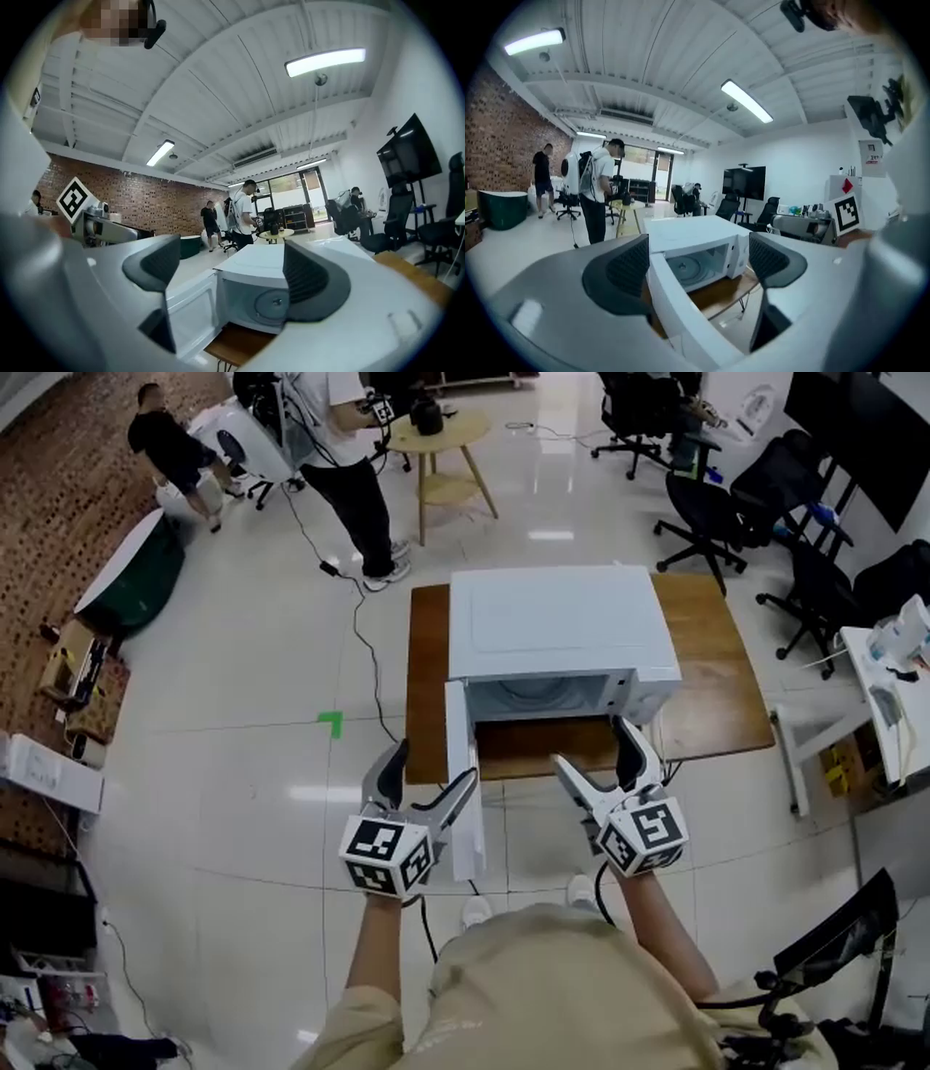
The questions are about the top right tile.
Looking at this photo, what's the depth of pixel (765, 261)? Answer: 59 millimeters
